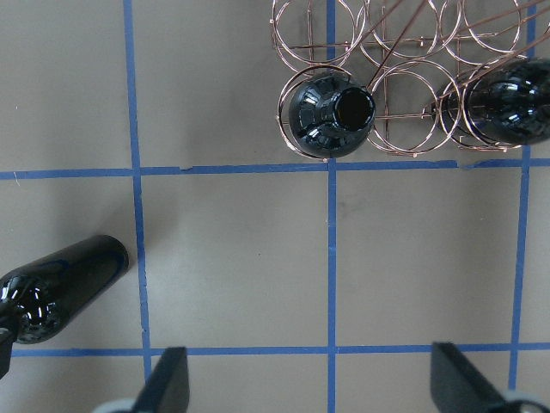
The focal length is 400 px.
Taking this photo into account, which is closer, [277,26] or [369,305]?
[277,26]

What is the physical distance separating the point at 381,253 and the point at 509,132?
22.2 cm

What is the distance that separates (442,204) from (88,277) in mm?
416

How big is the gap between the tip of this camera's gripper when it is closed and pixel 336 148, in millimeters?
198

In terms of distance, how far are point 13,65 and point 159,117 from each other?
0.189m

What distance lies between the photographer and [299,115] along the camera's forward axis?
12.80 inches

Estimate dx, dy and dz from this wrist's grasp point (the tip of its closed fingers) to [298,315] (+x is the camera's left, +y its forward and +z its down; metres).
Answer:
(-0.016, 0.358, 0.083)

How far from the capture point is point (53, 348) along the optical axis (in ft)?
1.741

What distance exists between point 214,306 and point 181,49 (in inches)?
12.68

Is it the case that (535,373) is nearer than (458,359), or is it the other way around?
(458,359)

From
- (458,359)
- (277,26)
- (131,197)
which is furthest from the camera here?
(131,197)

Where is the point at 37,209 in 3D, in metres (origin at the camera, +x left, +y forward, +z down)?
(0.305, 0.507, 0.004)

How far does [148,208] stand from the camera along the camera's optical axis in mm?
505

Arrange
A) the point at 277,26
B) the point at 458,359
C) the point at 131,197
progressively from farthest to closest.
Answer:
the point at 131,197 → the point at 277,26 → the point at 458,359

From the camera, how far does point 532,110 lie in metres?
0.310

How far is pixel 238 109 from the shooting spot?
48.7cm

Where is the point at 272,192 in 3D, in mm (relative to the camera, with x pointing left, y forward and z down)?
(5, 499, -18)

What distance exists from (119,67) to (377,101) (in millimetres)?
315

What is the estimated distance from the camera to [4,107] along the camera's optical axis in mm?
492

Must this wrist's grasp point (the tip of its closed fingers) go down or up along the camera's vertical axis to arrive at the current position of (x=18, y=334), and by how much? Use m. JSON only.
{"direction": "down", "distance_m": 0.050}

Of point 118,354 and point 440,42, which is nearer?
point 440,42

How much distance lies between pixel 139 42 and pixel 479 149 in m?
0.416

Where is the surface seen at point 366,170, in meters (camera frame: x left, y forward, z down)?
(-0.111, 0.493, -0.044)

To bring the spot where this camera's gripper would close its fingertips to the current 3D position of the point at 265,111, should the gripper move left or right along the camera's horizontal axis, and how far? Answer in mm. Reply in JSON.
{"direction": "left", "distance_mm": 25}

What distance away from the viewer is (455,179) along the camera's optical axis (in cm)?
49.2

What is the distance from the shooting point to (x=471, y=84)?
0.375 metres

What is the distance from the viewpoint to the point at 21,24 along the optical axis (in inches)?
18.85
